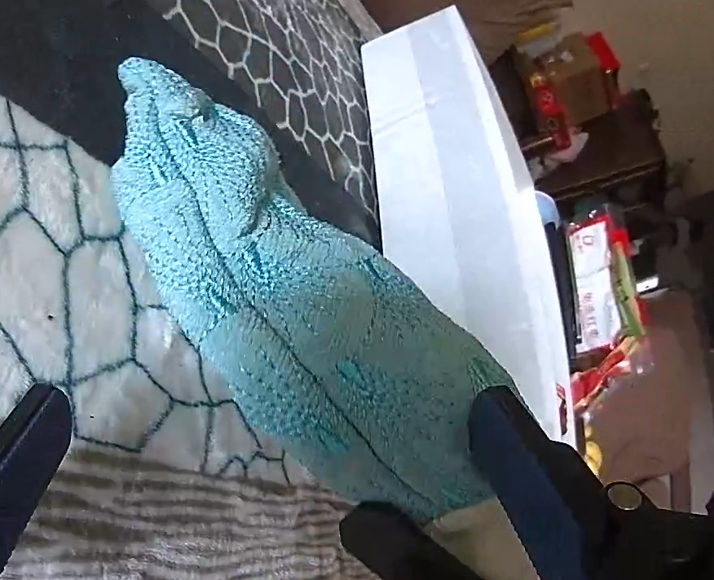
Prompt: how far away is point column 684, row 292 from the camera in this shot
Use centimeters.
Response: Around 196.3 cm.

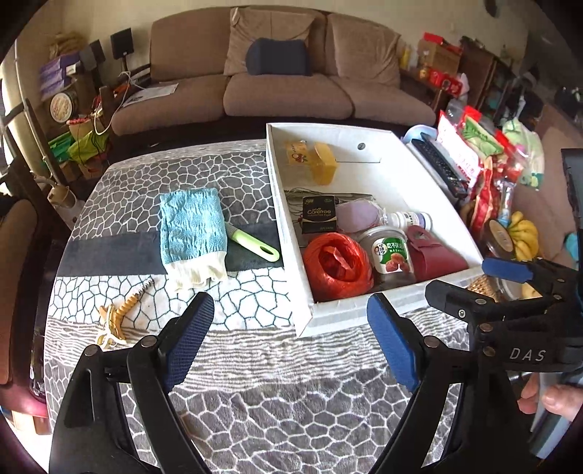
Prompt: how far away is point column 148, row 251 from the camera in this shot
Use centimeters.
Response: Around 34.4 cm.

